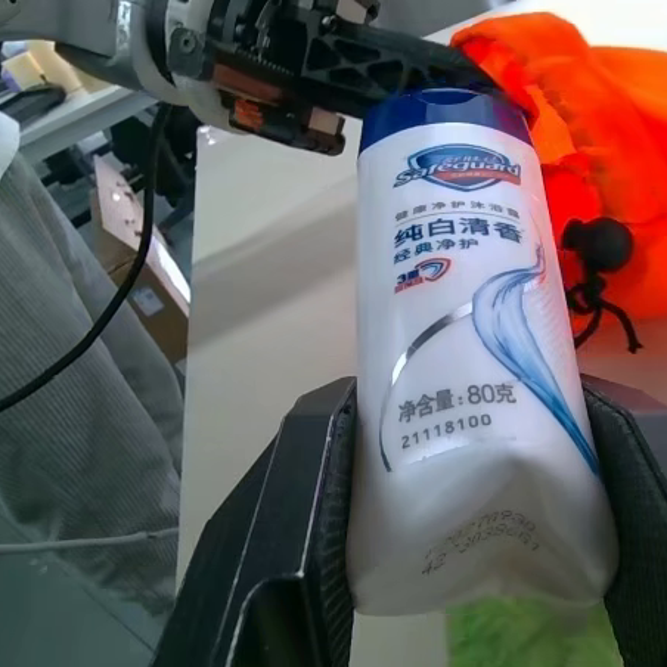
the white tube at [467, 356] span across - 0.032m
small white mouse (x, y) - No small white mouse in view
